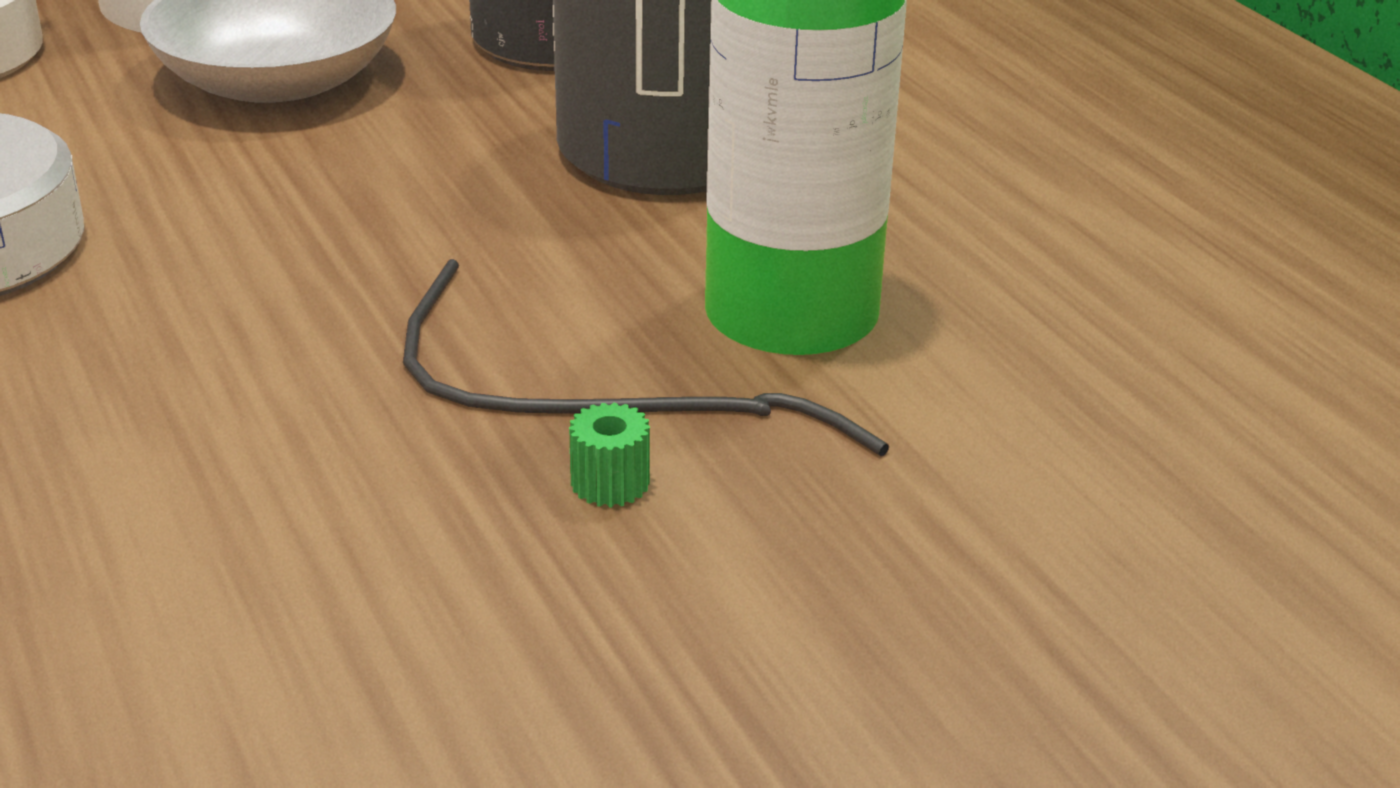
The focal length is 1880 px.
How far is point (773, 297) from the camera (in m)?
0.61
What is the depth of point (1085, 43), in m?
0.83
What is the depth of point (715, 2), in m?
0.57
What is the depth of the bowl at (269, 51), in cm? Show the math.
True size ≈ 8.7 cm
Endpoints: (153, 51), (378, 51)
Size in pixels = 378 - 153 = 225 px
Depth = focal length × true size / size in pixels = 1880 × 8.7 / 225 = 72.7 cm
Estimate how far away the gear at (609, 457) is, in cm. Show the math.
True size ≈ 3.0 cm
Endpoints: (609, 405), (609, 506)
Size in pixels = 506 - 405 = 101 px
Depth = focal length × true size / size in pixels = 1880 × 3.0 / 101 = 55.8 cm
